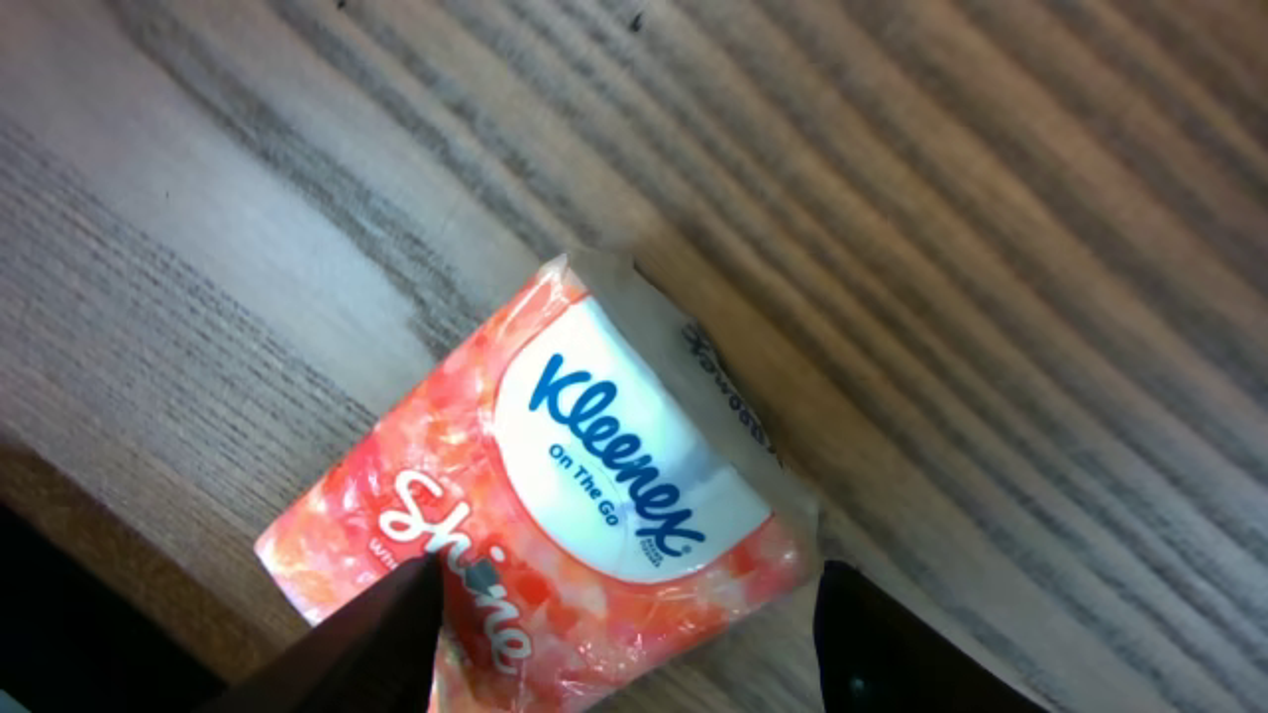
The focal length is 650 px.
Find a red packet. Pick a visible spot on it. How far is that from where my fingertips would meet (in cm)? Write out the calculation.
Where the fingertips would meet: at (626, 590), depth ≈ 9.5 cm
Red packet: at (569, 466), depth ≈ 8.5 cm
Ahead = object depth − fingertip depth = 8.5 − 9.5 = -1.0 cm
Right of the fingertips ≈ -0.7 cm
Down from the fingertips ≈ -2.0 cm
Distance = √(ahead² + right² + down²) = √((-1.0)² + (-0.7)² + (-2.0)²) = 2.3 cm
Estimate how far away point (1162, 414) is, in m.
0.094
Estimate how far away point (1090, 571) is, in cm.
10.2
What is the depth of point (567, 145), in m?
0.102
